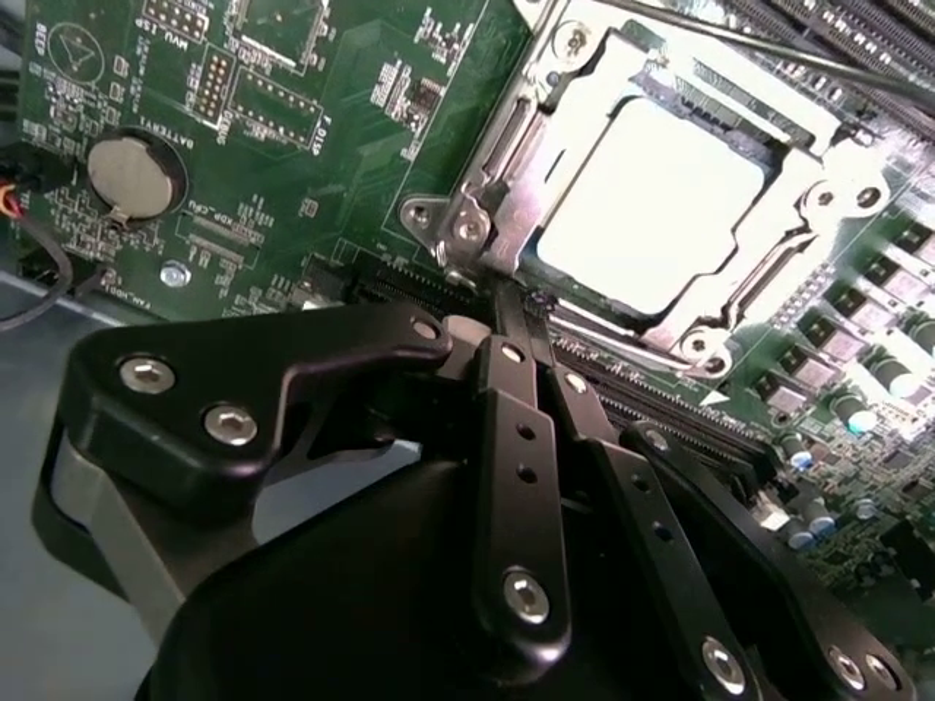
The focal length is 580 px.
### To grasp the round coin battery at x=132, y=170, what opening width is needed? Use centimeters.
2.3 centimeters

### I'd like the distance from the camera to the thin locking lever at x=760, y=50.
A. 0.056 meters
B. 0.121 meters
B. 0.121 meters

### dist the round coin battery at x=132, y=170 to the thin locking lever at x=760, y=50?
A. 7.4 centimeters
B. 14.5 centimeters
B. 14.5 centimeters

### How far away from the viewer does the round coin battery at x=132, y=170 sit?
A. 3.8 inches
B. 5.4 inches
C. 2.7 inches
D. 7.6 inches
B. 5.4 inches

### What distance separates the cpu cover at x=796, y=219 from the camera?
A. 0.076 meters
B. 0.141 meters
B. 0.141 meters

